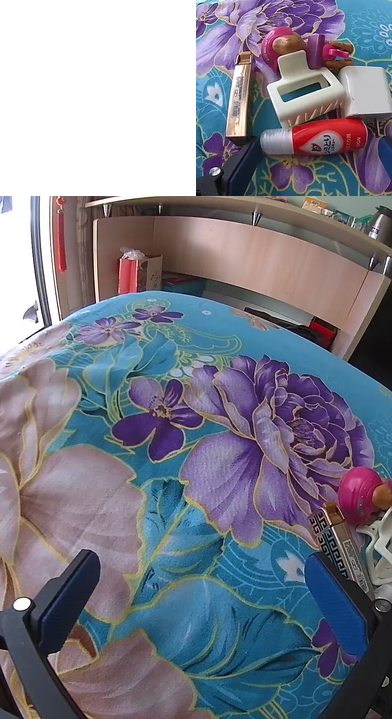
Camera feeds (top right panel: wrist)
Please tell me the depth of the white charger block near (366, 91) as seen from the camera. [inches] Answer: 5 in
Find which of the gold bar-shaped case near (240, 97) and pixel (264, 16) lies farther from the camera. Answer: pixel (264, 16)
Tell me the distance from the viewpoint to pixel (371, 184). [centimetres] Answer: 11 cm
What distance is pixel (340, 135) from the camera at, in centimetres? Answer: 10 cm
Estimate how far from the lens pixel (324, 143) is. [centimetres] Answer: 11 cm
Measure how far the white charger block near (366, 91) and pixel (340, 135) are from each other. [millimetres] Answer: 40 mm
